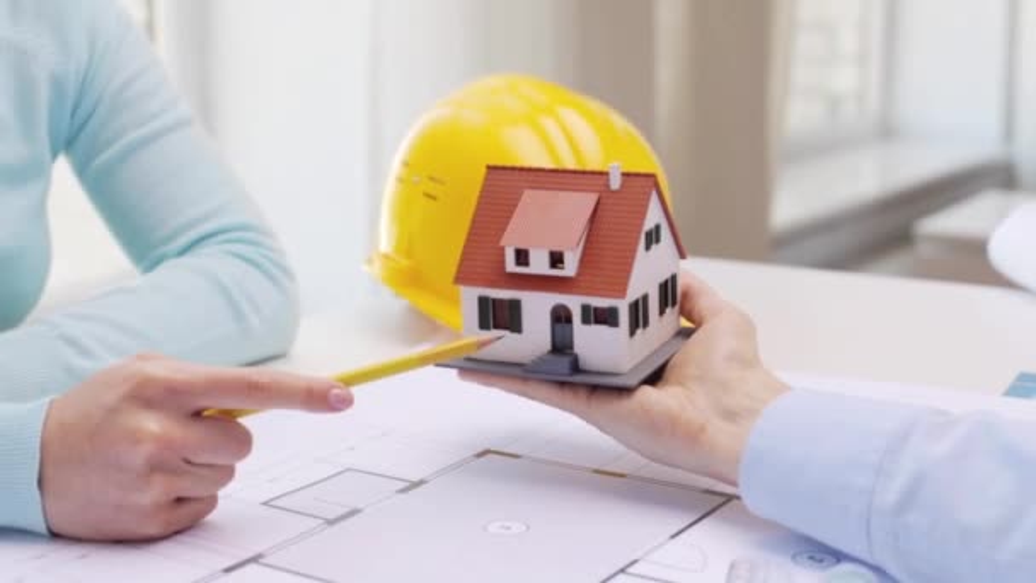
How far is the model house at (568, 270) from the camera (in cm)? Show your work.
Edges: (456, 270), (679, 270)
Real size ≈ 9.9 cm
Apparent size = 679 - 456 = 223 px
Focal length ≈ 2340 px
Distance = focal length × real size / apparent size = 2340 × 9.9 / 223 = 103.9 cm
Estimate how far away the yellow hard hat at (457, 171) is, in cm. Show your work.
Edges: (371, 272), (629, 122)
Real size ≈ 17.0 cm
Apparent size = √((629 - 371)² + (272 - 122)²) = 298 px
Distance = focal length × real size / apparent size = 2340 × 17.0 / 298 = 133.5 cm
